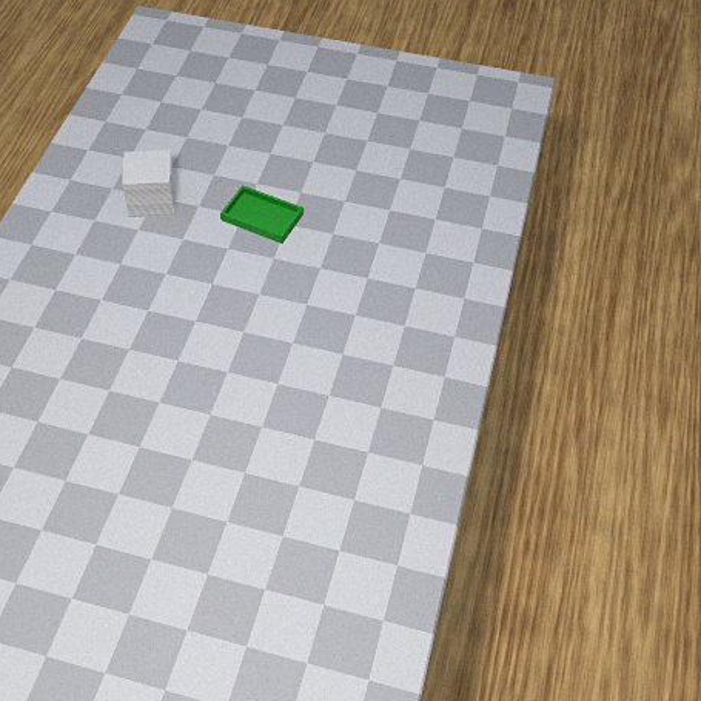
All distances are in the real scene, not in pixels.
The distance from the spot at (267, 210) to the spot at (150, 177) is 132 mm.
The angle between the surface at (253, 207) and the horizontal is 1°.
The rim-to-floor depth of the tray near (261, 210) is 8 mm.
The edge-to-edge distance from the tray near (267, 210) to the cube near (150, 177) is 52 mm.
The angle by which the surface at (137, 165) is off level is 0°.
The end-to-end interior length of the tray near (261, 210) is 71 mm.
